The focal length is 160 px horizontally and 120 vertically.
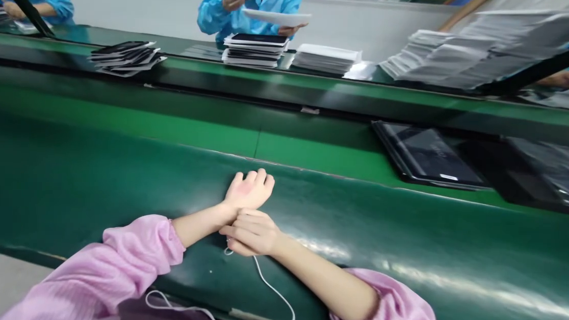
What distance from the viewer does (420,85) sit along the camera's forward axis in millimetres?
999

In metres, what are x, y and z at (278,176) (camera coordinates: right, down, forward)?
(-0.015, 0.048, 0.390)

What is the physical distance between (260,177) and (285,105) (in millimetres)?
413

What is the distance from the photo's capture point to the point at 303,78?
0.828 meters

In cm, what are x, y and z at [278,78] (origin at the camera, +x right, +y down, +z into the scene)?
(-3.3, -48.6, 79.6)

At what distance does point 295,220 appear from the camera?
0.355m

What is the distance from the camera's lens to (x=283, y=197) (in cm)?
37.3

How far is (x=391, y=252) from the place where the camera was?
1.282ft

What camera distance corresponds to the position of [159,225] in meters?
0.179

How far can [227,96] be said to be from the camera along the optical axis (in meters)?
0.543

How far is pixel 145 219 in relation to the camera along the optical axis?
0.609 ft

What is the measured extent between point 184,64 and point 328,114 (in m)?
0.679

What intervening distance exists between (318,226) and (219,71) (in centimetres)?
85.3

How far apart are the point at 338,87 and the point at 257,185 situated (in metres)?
0.802

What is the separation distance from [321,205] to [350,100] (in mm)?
734

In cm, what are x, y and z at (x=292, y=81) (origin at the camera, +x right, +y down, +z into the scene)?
(2.7, -46.4, 81.8)

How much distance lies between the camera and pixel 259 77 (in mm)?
765
